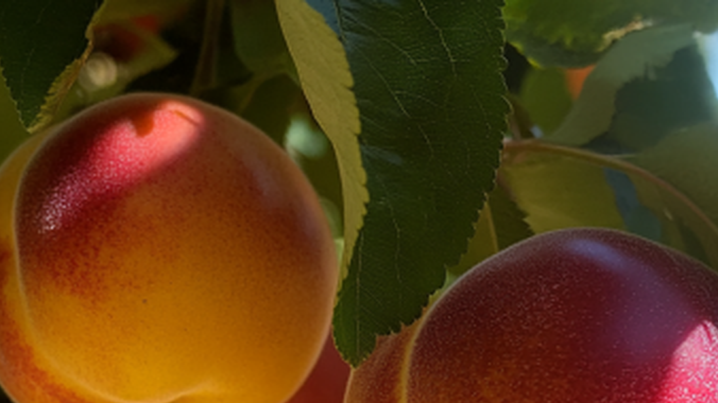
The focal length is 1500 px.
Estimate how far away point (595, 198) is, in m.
0.28
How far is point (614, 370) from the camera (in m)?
0.21
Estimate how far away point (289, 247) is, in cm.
24.5
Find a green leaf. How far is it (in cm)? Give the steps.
Pixel: (619, 77)
Endpoints: (559, 143), (676, 26)
Size in the image = sqrt((676 - 559)^2 + (143 - 26)^2) = 165 px
True size: about 3.2 cm
Distance from the camera = focal length * true size / size in the image = 1500 * 3.2 / 165 = 29.1 cm
